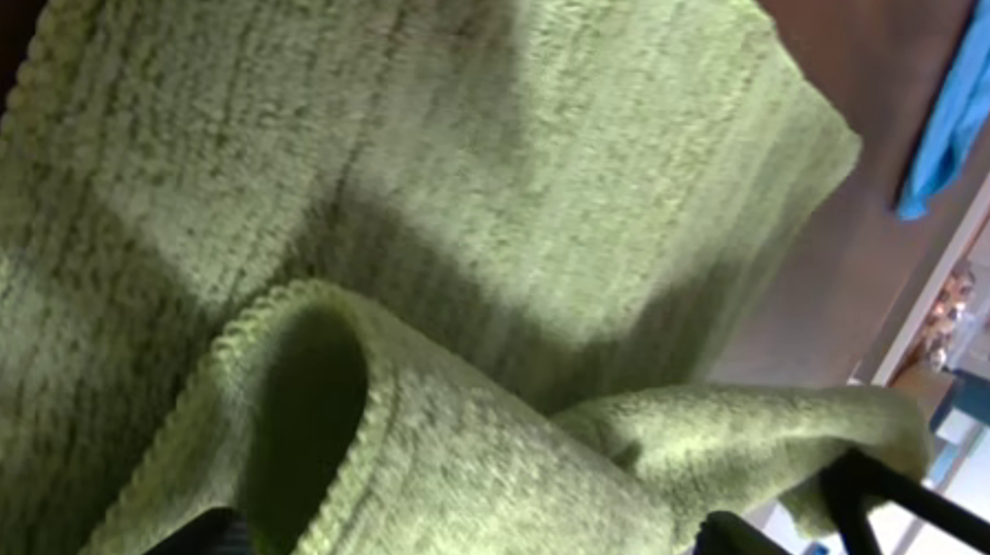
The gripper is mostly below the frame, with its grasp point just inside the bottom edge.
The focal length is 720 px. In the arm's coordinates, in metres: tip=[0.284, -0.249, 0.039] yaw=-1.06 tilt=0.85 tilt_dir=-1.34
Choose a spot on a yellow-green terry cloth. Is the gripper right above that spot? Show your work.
Yellow-green terry cloth: at (426, 148)
Spot straight below the gripper: (388, 487)
Error right in the picture ≈ 0.045 m
Error up in the picture ≈ 0.024 m
Picture right, in the arm's axes = (cos(yaw), sin(yaw)) = (cos(-1.06), sin(-1.06)) = (0.489, -0.872)
Picture up, in the arm's axes = (-sin(yaw), cos(yaw)) = (0.872, 0.489)
Move = error right × picture right + error up × picture up = 0.045 × (0.489, -0.872) + 0.024 × (0.872, 0.489) = (0.043, -0.028) m
New position = tip + move = (0.284, -0.249) + (0.043, -0.028) = (0.327, -0.277) m
Length of the move = √(0.043² + (-0.028)²) = 0.051 m
Lined up (within 0.02 m)? 0.051 ≥ 0.02, so no
